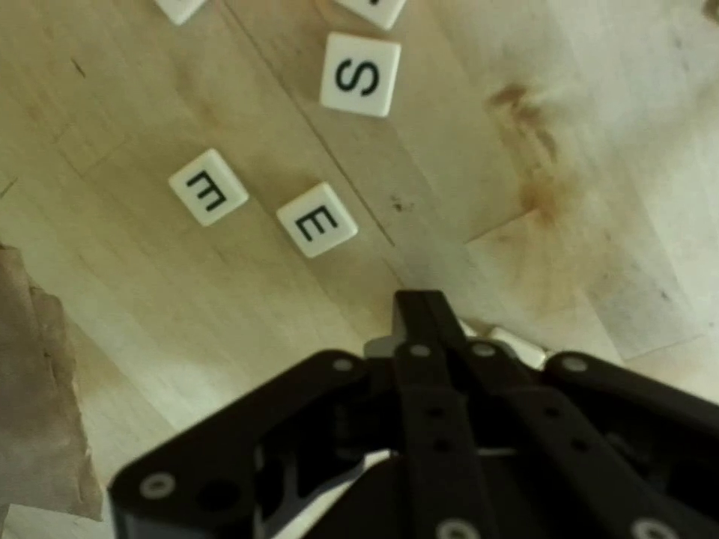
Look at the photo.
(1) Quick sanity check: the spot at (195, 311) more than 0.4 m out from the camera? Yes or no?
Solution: No.
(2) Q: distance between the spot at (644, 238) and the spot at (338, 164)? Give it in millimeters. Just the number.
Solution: 88
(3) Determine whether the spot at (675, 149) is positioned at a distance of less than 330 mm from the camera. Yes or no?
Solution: Yes.
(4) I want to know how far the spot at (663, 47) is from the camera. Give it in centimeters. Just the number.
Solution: 13.7
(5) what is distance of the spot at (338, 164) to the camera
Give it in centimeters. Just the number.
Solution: 16.0
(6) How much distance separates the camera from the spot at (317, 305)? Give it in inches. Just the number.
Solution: 7.3
